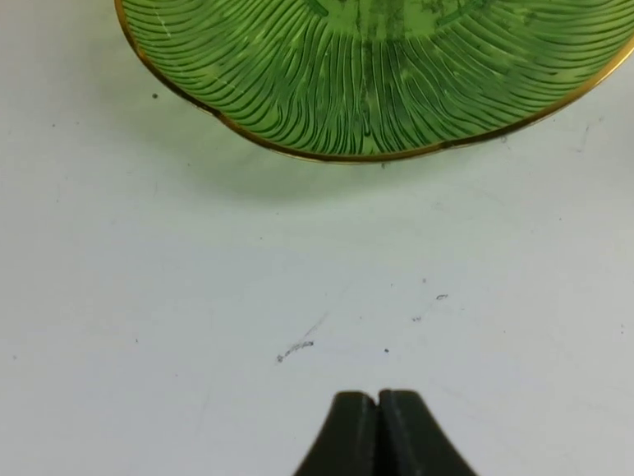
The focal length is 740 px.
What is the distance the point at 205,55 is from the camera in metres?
0.33

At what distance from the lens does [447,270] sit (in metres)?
0.30

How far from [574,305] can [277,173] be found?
137mm

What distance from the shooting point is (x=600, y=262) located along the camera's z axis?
0.28 metres

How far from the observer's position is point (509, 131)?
0.27m

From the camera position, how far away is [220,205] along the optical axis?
1.091ft

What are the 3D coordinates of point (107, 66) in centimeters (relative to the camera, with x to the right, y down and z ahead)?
(-10.0, -8.2, 36.6)

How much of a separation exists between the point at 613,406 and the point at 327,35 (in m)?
0.20

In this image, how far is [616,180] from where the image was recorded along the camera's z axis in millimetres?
291

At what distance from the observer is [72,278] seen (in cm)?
34.2

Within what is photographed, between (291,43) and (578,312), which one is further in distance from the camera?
(291,43)

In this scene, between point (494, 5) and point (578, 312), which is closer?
point (578, 312)

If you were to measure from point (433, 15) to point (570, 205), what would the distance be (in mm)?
104

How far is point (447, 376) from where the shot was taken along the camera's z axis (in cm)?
28.9

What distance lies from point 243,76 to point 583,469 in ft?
0.70

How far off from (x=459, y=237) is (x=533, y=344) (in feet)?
0.17

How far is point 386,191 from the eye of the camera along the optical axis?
314 millimetres

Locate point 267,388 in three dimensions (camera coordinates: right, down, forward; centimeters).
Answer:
(-2.0, 6.2, 30.6)

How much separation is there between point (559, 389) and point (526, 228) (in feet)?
0.21

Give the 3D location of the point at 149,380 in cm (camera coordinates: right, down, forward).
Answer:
(-7.1, 6.1, 32.1)

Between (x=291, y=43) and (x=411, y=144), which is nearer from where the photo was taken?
(x=411, y=144)
